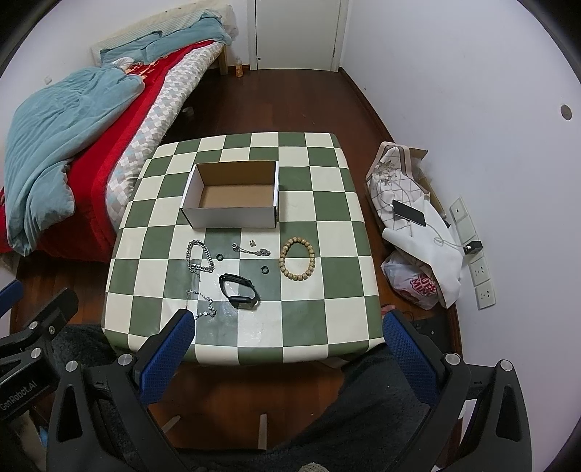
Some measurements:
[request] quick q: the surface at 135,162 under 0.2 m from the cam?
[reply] No.
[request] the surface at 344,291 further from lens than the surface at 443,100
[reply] No.
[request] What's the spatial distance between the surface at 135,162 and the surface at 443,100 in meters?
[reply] 1.189 m.
